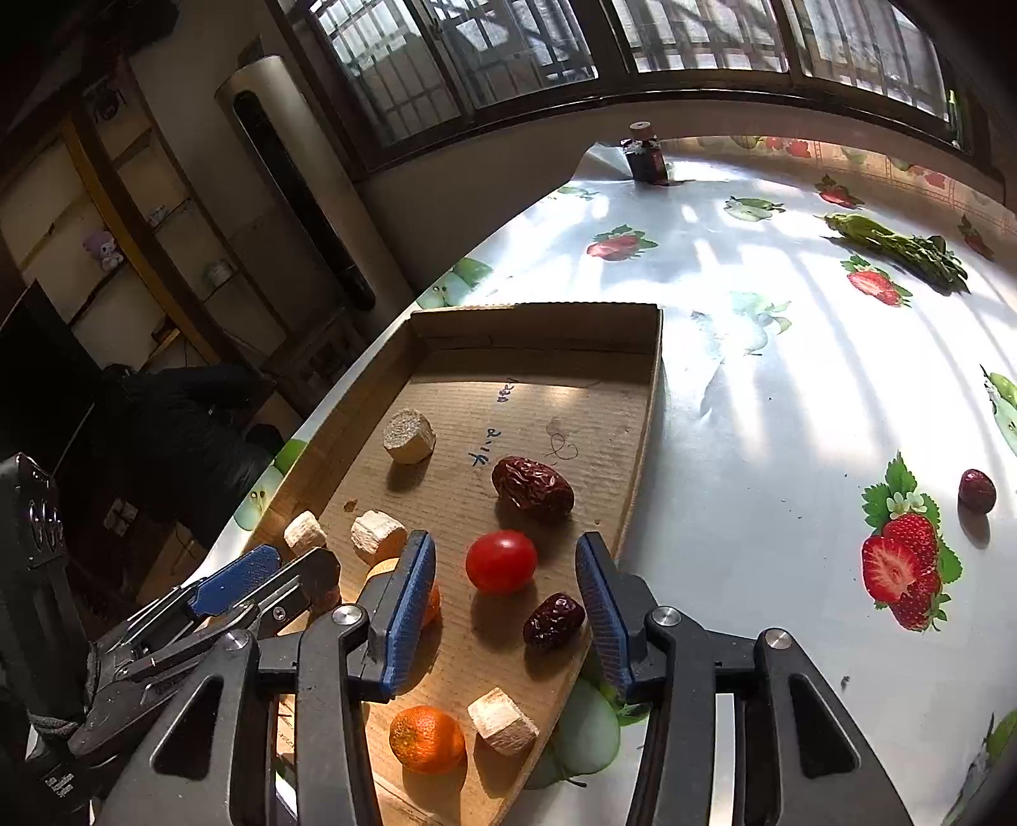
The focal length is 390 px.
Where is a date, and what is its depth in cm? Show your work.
Location: (520, 480)
Opposite edges: (497, 463), (570, 510)
Size in pixels = √((570 - 497)² + (510 - 463)²) = 87 px
Physical size ≈ 4.3 cm
Distance from the camera = focal length · physical size / size in pixels = 390 · 4.3 / 87 = 19.3 cm
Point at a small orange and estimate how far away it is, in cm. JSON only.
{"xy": [425, 738], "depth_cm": 11.6}
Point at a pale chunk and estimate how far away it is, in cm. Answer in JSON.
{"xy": [510, 732], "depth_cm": 11.1}
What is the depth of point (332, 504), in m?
0.253
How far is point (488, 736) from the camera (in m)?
0.110
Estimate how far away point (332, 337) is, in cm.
138.6
